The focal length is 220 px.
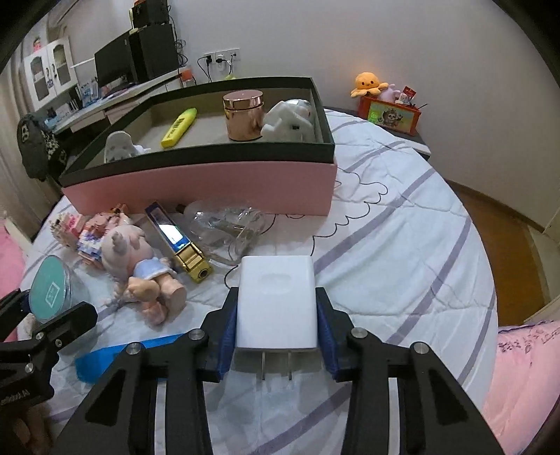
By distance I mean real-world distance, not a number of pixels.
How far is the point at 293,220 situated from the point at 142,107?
32.5 centimetres

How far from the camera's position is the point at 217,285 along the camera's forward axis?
0.420ft

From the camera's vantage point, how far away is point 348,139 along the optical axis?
22.7 centimetres

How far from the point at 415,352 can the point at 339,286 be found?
66 mm

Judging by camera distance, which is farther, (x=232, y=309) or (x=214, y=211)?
(x=214, y=211)

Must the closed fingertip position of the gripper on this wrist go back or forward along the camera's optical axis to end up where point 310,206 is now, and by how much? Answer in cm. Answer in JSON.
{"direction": "forward", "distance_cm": 2.3}

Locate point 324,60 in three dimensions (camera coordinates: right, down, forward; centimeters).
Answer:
(27.1, -100.3, 86.9)

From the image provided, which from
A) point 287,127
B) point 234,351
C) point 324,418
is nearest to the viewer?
point 324,418

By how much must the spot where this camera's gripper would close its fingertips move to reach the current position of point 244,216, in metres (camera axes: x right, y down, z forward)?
(-0.023, -0.053, 0.022)

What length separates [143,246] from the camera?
12.2cm

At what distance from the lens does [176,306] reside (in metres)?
0.112

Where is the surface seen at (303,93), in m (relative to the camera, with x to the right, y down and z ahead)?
(0.041, -0.218, 0.266)

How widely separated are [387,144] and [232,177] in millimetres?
202

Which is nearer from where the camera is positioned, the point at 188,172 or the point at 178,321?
the point at 178,321

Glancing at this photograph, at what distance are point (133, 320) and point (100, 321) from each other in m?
0.034

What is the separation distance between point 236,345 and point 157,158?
12.8cm

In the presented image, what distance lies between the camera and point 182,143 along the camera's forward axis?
237 millimetres

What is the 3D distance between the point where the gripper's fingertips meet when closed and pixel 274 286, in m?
0.028

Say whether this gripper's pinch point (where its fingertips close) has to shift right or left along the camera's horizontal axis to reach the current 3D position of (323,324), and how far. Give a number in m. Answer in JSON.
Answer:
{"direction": "right", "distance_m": 0.020}

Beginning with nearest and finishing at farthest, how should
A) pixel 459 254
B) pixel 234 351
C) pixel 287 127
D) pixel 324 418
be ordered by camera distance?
pixel 324 418, pixel 234 351, pixel 459 254, pixel 287 127

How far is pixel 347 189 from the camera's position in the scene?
0.174 m

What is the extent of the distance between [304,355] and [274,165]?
0.110 m

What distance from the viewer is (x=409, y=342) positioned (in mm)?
96

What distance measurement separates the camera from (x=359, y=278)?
0.410 ft

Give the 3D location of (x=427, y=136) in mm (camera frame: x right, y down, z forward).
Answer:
(992, -674, 1029)

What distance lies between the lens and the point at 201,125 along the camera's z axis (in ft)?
0.873

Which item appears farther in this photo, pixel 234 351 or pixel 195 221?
pixel 195 221
